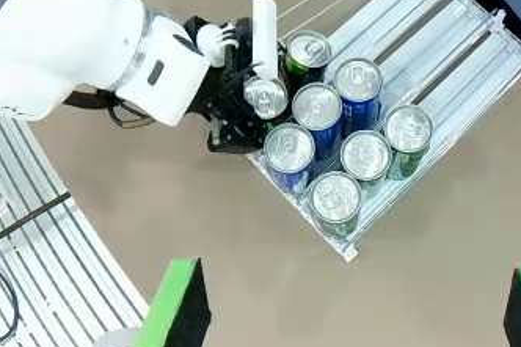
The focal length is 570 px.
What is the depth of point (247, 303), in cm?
65.5
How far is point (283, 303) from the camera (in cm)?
65.6
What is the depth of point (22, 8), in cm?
36.7
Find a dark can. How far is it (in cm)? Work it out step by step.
Pixel: (357, 77)
Opposite edges: (342, 98), (380, 91)
Span in the image = sqrt((380 - 342)**2 + (98 - 91)**2) = 39 px
True span ~ 4.1 cm
Depth = focal length * true span / span in the image = 570 * 4.1 / 39 = 59.9 cm
